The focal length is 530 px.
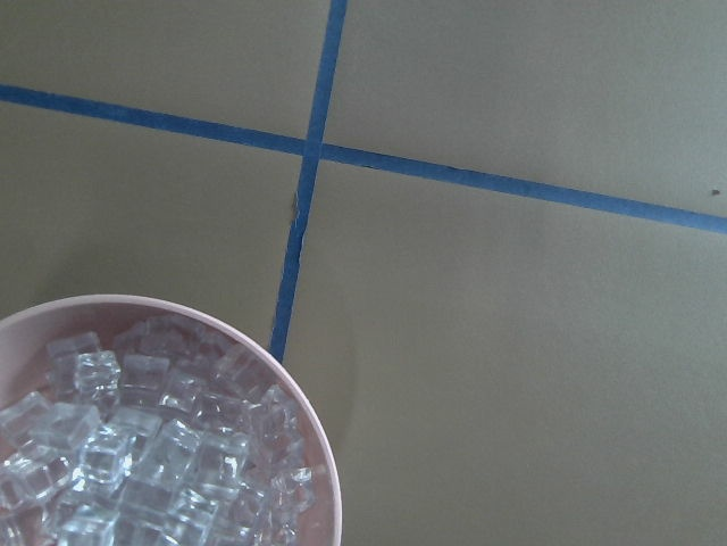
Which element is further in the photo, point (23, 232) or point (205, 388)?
point (23, 232)

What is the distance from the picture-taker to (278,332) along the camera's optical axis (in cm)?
32.9

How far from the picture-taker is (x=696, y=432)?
13.59 inches

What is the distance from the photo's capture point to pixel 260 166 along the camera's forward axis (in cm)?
32.7

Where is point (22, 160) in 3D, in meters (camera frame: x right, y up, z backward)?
(-0.210, 0.067, -0.320)

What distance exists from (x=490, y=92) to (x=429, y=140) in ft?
0.161

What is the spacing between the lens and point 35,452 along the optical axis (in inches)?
10.50

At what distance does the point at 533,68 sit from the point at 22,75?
12.49 inches

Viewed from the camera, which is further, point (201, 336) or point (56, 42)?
point (56, 42)

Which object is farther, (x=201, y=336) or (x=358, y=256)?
(x=358, y=256)

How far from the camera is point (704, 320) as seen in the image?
1.128ft

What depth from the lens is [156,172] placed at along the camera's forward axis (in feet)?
1.064

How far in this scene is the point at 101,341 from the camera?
28.3 cm

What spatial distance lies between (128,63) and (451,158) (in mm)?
208

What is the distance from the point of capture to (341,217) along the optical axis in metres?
0.330

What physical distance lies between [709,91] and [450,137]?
0.569 feet

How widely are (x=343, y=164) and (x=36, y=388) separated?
213 millimetres

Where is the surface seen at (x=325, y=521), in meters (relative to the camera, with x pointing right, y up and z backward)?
(-0.020, -0.125, -0.262)

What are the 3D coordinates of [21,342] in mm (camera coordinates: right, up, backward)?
(-165, -34, -252)

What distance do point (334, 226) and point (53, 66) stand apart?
0.647 feet

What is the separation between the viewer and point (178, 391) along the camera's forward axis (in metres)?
0.277
